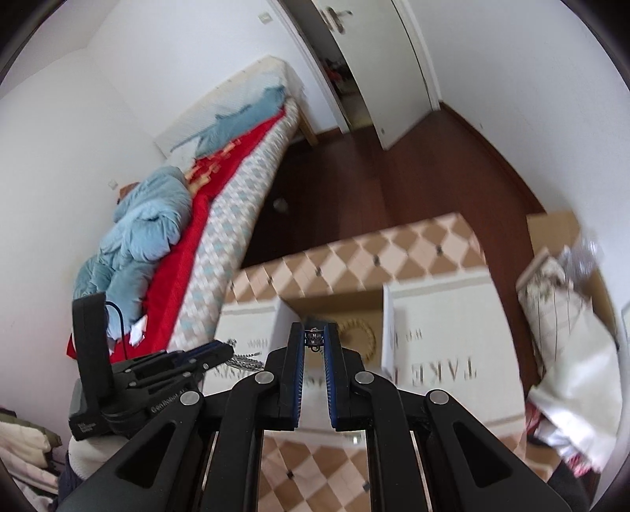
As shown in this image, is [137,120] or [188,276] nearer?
[188,276]

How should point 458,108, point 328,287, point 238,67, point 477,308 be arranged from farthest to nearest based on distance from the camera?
point 238,67, point 458,108, point 328,287, point 477,308

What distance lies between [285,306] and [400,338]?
0.647 feet

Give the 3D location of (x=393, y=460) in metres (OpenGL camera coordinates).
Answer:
(0.019, -0.045, -0.041)

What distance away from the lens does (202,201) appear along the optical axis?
848 millimetres

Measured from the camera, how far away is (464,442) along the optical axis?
0.04 meters

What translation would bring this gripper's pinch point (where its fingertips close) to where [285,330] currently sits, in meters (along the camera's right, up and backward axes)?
(-0.048, -0.068, -0.268)

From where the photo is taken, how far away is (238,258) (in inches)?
29.28

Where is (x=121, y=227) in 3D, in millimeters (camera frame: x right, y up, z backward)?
(-872, 184, -840)

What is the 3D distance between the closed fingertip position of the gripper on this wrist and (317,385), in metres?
0.27

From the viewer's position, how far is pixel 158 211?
2.456 feet

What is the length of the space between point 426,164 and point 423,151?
15.9cm

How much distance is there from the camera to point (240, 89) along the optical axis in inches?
60.89

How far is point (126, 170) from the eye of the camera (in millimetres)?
1669

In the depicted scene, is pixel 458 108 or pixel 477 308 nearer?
pixel 477 308

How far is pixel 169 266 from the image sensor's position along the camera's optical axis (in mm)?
729

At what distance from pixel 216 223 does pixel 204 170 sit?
0.90m

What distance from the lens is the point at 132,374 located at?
166mm

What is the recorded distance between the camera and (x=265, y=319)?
48.4 centimetres

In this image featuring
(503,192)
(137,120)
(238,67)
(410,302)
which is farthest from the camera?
(137,120)

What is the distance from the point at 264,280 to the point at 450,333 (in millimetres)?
404

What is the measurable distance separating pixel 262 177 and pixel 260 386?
3.395ft

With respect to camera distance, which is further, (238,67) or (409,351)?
(238,67)

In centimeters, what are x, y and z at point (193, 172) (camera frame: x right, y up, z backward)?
(-90.8, 72.3, -157.7)

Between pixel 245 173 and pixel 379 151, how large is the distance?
1003 mm

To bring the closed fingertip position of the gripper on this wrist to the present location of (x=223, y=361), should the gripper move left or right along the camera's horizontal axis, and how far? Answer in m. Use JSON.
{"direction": "left", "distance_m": 0.090}

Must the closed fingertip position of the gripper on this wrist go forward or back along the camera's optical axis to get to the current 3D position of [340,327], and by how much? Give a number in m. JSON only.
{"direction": "forward", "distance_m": 0.266}
